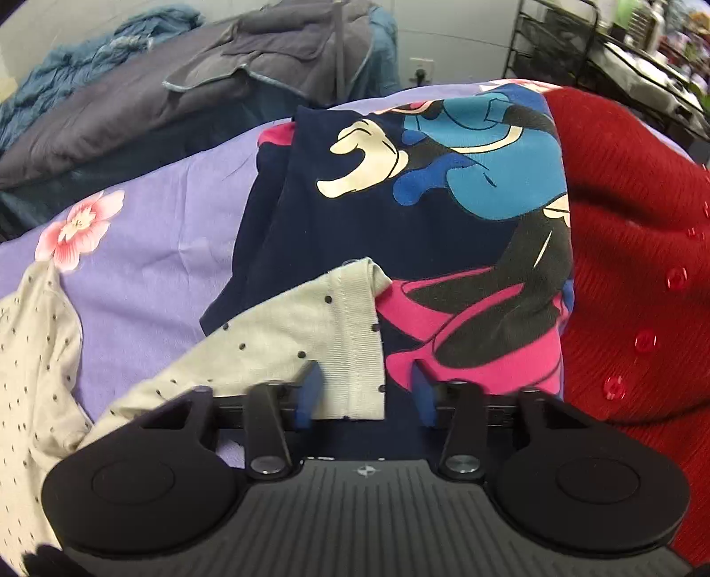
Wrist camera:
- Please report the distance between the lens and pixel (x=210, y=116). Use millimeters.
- 473 millimeters
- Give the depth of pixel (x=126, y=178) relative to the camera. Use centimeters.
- 58.7 centimeters
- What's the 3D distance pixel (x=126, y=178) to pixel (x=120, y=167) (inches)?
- 1.3 inches
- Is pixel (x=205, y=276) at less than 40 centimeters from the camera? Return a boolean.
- true
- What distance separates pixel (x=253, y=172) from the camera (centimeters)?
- 28.9 centimeters
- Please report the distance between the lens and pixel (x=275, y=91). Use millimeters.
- 450 millimeters
